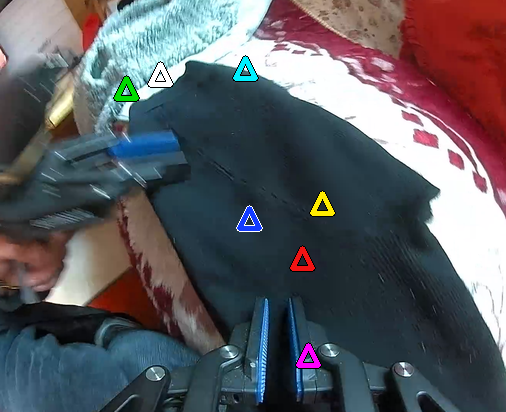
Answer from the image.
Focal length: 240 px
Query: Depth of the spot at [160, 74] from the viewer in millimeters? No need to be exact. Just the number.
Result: 363
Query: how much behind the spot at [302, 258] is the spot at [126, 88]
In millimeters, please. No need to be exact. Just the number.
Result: 196
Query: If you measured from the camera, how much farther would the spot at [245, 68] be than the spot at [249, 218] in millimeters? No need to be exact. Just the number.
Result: 157
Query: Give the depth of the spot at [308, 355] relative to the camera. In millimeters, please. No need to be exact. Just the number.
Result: 71
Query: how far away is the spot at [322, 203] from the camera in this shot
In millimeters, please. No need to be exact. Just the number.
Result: 160
